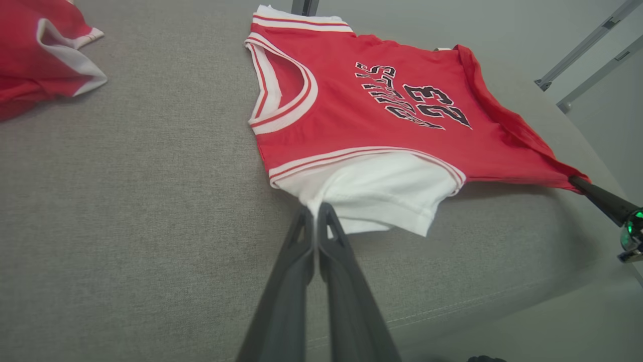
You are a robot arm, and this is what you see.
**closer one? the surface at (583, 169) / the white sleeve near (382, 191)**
The white sleeve near (382, 191).

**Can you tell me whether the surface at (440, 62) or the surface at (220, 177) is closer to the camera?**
The surface at (220, 177).

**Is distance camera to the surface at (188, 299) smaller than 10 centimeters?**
No.

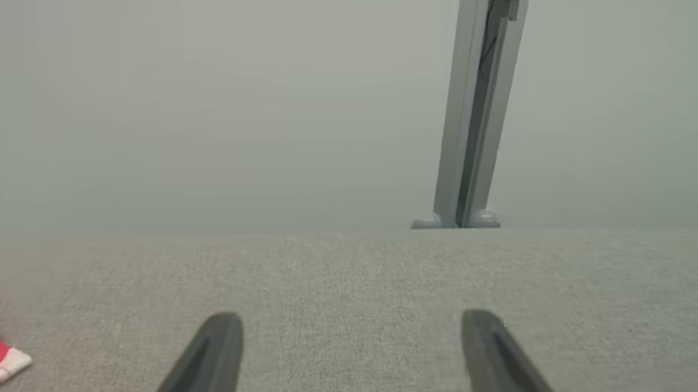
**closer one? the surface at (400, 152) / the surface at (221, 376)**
The surface at (221, 376).

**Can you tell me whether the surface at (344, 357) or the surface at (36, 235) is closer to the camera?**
The surface at (344, 357).

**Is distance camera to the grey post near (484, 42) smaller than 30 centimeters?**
No.

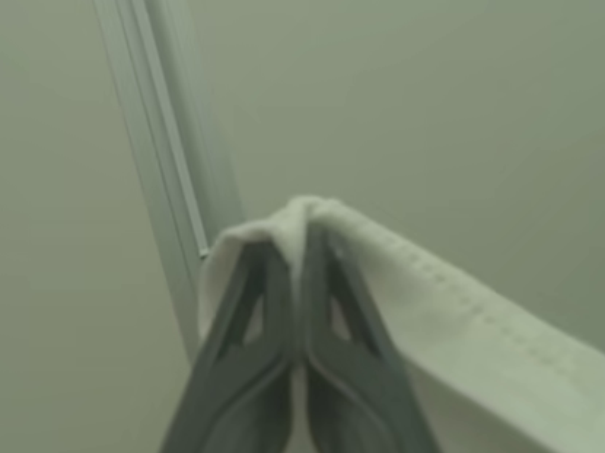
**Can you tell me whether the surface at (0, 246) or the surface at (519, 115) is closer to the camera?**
The surface at (0, 246).

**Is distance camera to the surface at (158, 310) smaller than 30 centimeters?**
No.

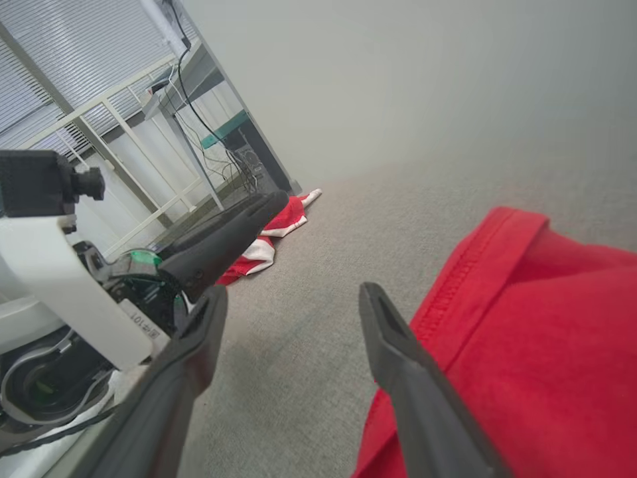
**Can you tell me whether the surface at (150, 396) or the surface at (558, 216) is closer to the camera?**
The surface at (150, 396).

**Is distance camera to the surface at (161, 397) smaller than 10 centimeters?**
Yes.

